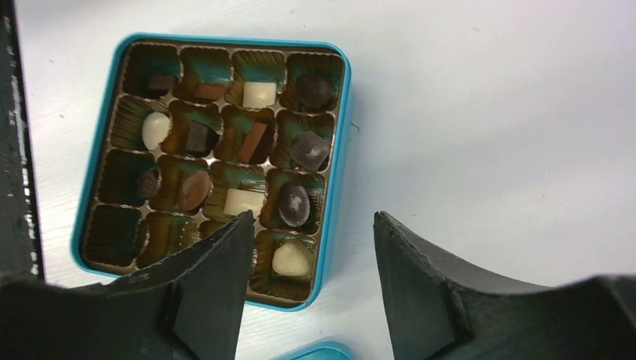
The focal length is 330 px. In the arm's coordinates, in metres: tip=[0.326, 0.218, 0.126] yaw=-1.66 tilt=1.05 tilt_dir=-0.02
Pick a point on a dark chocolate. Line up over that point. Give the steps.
Dark chocolate: at (292, 193)
Spot straight below the gripper: (325, 222)
Gap right in the image ≈ -0.026 m
Gap up in the image ≈ 0.022 m
Image right, in the arm's axes = (cos(yaw), sin(yaw)) = (cos(-1.66), sin(-1.66)) = (-0.089, -0.996)
Image up, in the arm's axes = (-sin(yaw), cos(yaw)) = (0.996, -0.089)
Move = gap right × image right + gap up × image up = -0.026 × (-0.089, -0.996) + 0.022 × (0.996, -0.089) = (0.024, 0.024) m
New position = tip + move = (0.326, 0.218) + (0.024, 0.024) = (0.350, 0.242) m
Distance to move = √(0.024² + 0.024²) = 0.034 m
Already lined up (within 0.02 m)? 0.034 ≥ 0.02, so no
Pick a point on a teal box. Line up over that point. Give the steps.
Teal box: at (138, 223)
Spot straight below the gripper: (325, 222)
Gap right in the image ≈ -0.143 m
Gap up in the image ≈ 0.000 m
Image right, in the arm's axes = (cos(yaw), sin(yaw)) = (cos(-1.66), sin(-1.66)) = (-0.089, -0.996)
Image up, in the arm's axes = (-sin(yaw), cos(yaw)) = (0.996, -0.089)
Move = gap right × image right + gap up × image up = -0.143 × (-0.089, -0.996) + 0.000 × (0.996, -0.089) = (0.013, 0.142) m
New position = tip + move = (0.326, 0.218) + (0.013, 0.142) = (0.339, 0.360) m
Distance to move = √(0.013² + 0.142²) = 0.143 m
Already lined up (within 0.02 m)? 0.143 ≥ 0.02, so no
